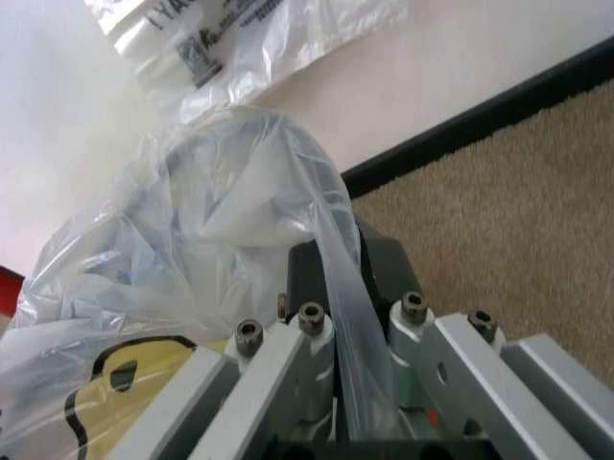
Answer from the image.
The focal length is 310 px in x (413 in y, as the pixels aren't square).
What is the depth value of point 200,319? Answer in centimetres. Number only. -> 15.8
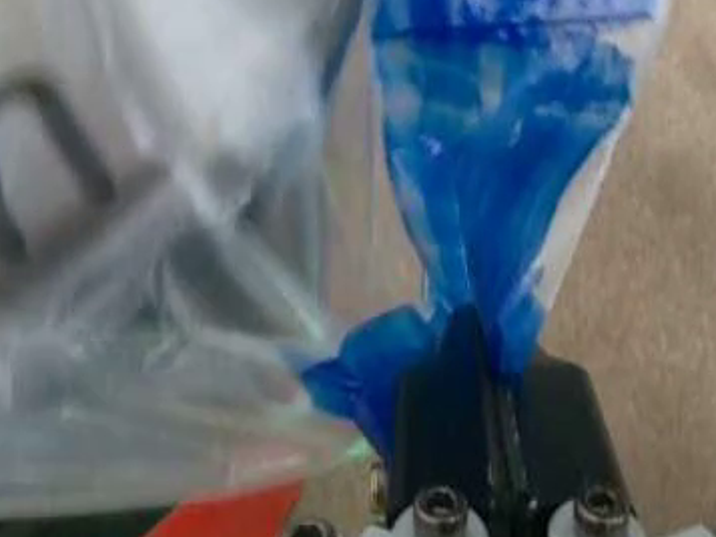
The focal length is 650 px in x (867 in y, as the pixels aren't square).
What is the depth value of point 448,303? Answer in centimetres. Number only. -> 12.9
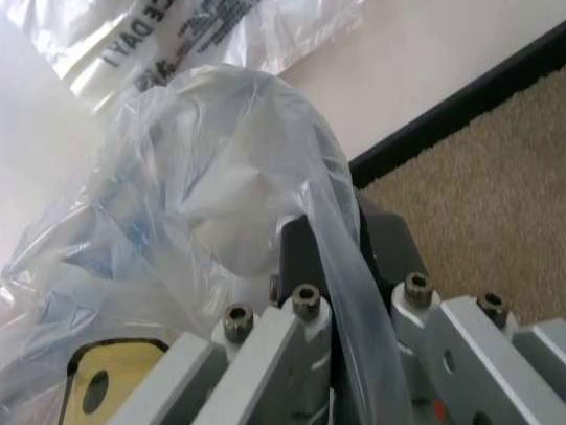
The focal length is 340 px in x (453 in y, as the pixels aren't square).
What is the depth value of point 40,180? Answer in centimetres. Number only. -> 50.5
